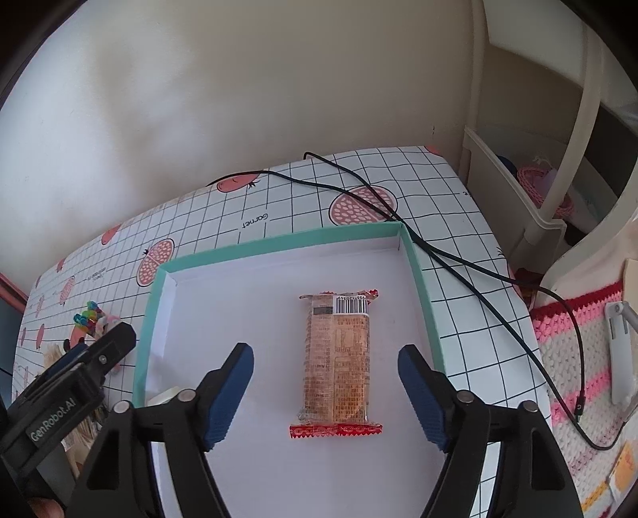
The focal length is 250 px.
camera range to point (409, 285) ... 18 cm.
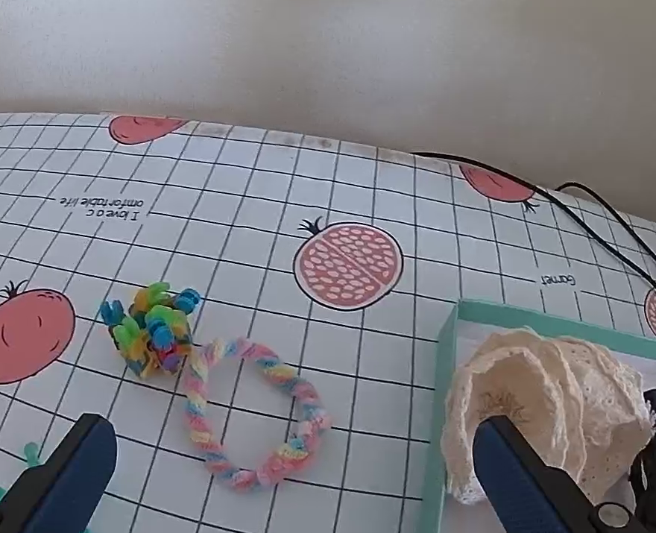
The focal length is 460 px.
camera range to the tabletop @ (367, 197) ... 32 cm.
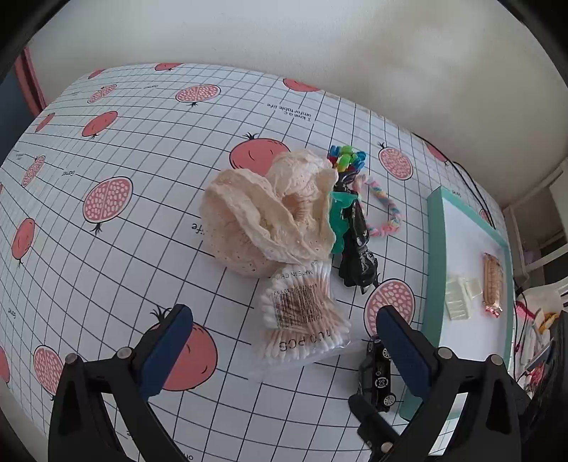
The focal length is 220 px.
camera range to point (105, 314) ... 14 cm.
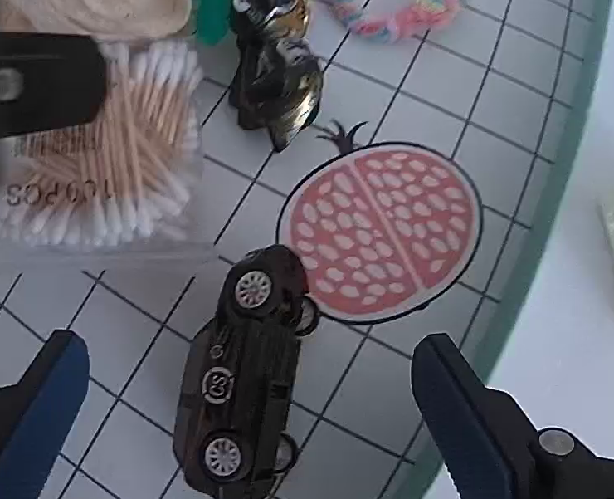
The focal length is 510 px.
camera range to the black toy car @ (241, 380) ... 13 cm.
